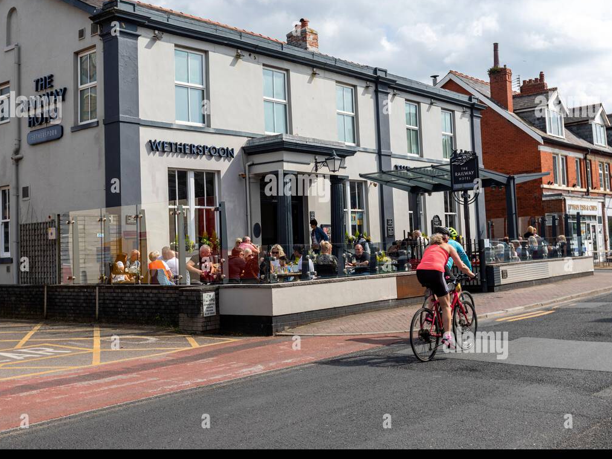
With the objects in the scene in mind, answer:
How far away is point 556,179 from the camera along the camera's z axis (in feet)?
123

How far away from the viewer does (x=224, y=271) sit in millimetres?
13010

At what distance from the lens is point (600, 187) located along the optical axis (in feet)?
140

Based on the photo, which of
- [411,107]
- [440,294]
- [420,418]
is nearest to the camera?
[420,418]

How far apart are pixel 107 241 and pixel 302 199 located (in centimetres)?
734

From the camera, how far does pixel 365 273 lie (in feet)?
49.8

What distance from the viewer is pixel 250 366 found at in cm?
955

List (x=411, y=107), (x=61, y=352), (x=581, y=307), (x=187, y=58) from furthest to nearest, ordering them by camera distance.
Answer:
(x=411, y=107) → (x=187, y=58) → (x=581, y=307) → (x=61, y=352)

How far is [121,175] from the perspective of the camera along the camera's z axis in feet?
52.9

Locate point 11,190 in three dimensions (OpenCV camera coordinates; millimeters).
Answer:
(-9068, -1201, 19730)

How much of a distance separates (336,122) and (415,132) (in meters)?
5.22

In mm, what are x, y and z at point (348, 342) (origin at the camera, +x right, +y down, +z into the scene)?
(742, 1960, 11232)

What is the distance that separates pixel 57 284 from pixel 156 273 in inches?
127

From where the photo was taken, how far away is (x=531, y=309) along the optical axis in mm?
15042

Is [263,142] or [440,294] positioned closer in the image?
[440,294]

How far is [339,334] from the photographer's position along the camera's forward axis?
12.1m

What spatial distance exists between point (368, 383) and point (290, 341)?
404 centimetres

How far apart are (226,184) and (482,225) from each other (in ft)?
47.6

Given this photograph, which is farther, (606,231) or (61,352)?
(606,231)

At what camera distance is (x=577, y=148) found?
39908 millimetres

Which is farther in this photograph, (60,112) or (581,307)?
(60,112)

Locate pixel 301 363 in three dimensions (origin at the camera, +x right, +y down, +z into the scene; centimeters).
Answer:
(-6, 196, 952)

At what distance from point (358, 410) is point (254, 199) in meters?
13.2
